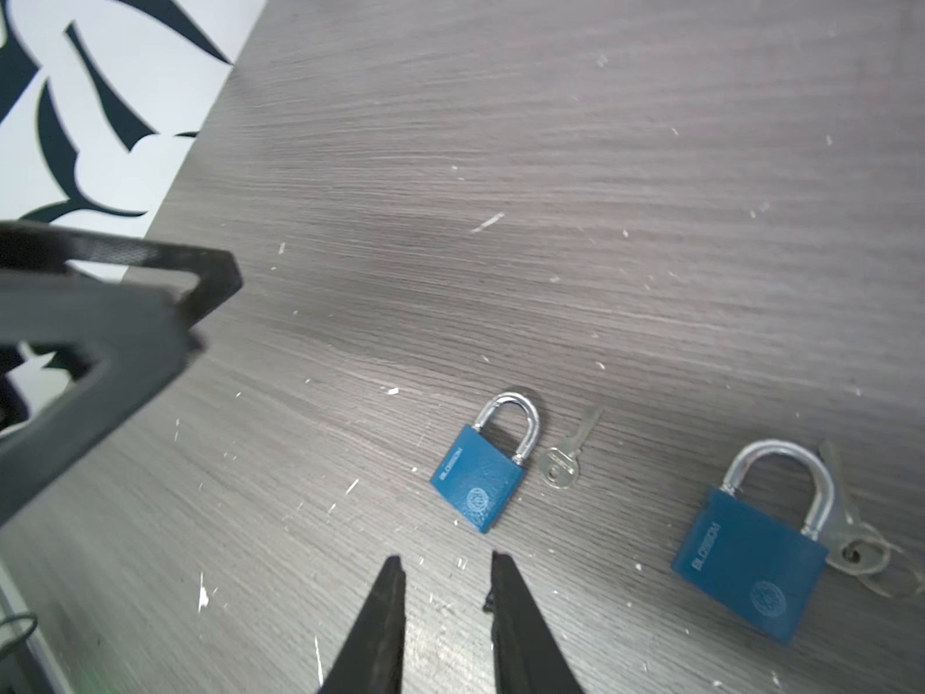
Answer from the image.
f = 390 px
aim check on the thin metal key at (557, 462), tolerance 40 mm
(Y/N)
N

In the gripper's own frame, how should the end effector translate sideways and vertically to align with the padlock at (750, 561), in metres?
The in-plane displacement from the gripper axis to the padlock at (750, 561) amounts to 0.109 m right and 0.037 m down.

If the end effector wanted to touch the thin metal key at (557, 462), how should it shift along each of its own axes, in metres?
The gripper should go 0.054 m right, 0.042 m down and 0.083 m forward.

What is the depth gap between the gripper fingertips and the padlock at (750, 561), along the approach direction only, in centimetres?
3.0 cm in the pointing direction.

